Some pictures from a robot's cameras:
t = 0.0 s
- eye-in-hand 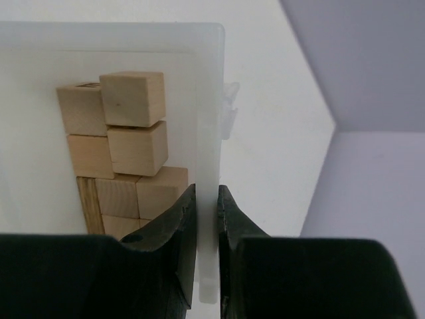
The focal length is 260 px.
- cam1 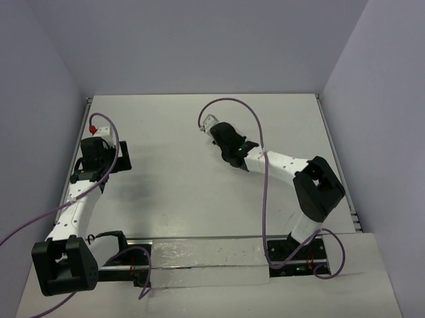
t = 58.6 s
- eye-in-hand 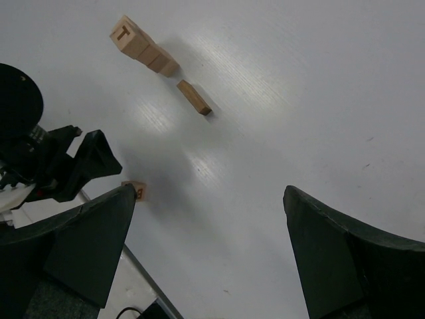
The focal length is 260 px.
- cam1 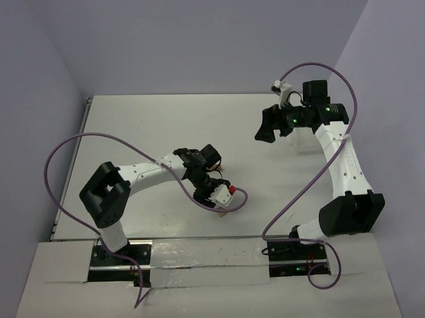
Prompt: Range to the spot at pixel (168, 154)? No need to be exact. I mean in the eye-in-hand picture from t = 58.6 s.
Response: 44cm

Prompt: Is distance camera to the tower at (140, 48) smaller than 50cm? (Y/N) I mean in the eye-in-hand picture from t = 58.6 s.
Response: Y

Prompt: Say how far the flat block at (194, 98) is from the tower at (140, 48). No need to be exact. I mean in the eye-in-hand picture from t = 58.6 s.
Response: 10cm

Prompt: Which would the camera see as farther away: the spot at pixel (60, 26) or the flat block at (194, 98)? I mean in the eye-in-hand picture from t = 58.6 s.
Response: The spot at pixel (60, 26)

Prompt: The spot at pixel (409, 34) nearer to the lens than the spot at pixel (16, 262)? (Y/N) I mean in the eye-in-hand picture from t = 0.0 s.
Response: N

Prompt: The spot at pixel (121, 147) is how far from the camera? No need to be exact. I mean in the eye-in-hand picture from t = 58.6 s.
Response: 47cm

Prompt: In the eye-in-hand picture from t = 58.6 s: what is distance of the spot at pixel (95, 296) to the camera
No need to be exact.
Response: 11cm

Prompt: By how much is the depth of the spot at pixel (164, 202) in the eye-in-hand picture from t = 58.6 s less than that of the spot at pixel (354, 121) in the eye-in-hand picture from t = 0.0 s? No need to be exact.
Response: 16cm

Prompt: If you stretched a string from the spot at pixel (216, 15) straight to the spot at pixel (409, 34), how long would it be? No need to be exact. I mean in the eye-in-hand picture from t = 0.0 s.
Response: 29cm

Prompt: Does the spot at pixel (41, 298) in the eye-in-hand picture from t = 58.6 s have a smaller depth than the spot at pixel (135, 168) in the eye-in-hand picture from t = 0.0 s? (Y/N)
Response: Y

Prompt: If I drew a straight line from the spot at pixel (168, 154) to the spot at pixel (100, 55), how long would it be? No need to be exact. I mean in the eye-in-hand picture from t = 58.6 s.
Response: 24cm

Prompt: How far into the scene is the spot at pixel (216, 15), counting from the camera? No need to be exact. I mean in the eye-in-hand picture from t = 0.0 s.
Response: 31cm

